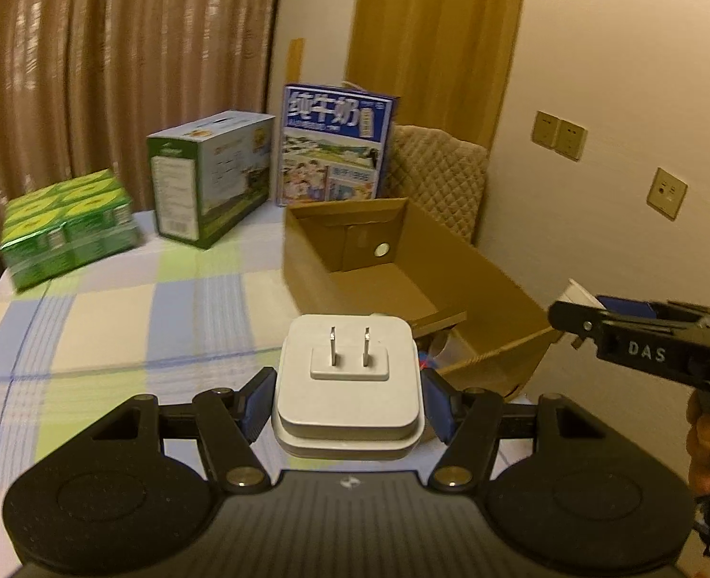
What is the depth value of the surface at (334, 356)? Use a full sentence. The depth of the surface at (334, 356) is 0.132 metres.
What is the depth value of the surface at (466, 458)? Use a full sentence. The depth of the surface at (466, 458) is 0.066 metres.
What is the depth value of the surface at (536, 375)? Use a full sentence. The depth of the surface at (536, 375) is 0.937 metres.
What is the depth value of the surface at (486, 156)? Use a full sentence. The depth of the surface at (486, 156) is 0.914 metres.
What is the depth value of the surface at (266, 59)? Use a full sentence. The depth of the surface at (266, 59) is 1.227 metres.
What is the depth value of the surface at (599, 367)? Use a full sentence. The depth of the surface at (599, 367) is 0.734 metres.
